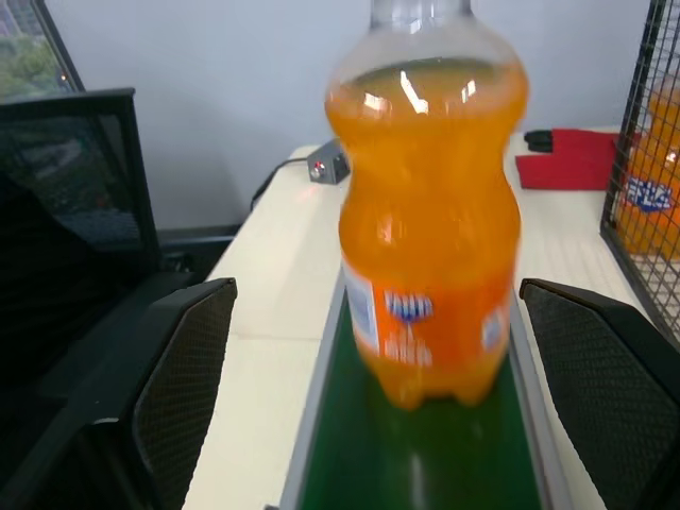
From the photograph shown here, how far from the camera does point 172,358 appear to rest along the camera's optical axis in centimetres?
6.6

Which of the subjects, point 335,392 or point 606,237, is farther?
point 606,237

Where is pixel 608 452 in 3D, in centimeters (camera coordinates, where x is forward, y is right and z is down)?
(6.9, 4.4, 3.3)

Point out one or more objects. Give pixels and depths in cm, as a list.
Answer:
- orange bottle (431, 222): 13.1 cm

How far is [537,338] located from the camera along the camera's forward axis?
0.316ft

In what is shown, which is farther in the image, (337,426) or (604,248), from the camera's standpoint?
(604,248)

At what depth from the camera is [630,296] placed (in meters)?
0.298

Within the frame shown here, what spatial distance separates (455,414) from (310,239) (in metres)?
0.293

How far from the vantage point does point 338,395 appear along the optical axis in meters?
0.179

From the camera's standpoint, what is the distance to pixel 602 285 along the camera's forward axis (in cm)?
31.0

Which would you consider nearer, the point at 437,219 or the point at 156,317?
the point at 156,317

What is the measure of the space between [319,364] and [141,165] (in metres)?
0.635

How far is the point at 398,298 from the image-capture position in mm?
142

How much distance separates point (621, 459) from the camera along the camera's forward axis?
0.216ft

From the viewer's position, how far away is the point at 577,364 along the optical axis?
0.258 feet

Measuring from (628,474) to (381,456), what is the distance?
104 millimetres

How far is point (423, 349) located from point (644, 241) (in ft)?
0.874

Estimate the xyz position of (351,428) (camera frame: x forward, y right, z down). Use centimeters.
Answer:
(16.6, 0.4, 6.8)
